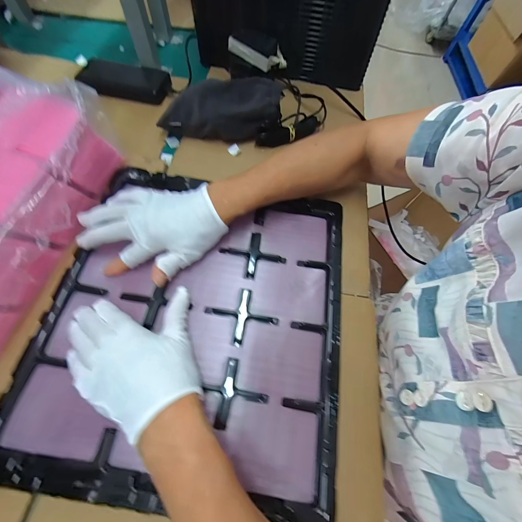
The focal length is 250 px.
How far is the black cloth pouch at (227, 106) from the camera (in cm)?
41.6
